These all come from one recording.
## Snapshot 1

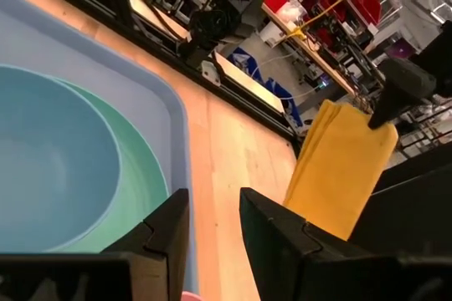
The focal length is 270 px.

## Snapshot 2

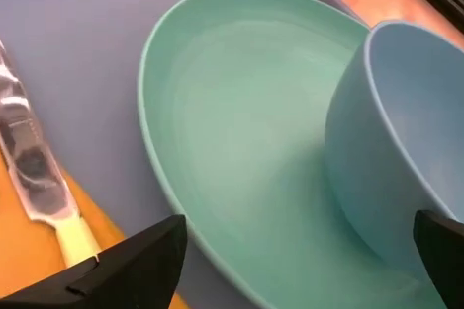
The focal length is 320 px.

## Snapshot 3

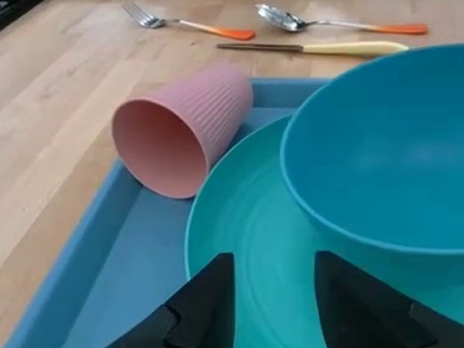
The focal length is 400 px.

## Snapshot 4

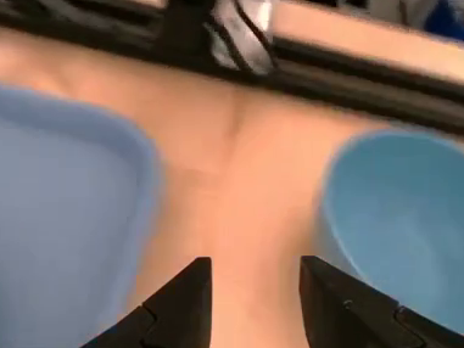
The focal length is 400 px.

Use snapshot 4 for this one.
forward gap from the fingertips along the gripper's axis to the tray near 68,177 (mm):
192
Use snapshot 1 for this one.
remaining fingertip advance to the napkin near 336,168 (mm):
273
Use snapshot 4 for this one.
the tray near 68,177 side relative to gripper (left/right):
left
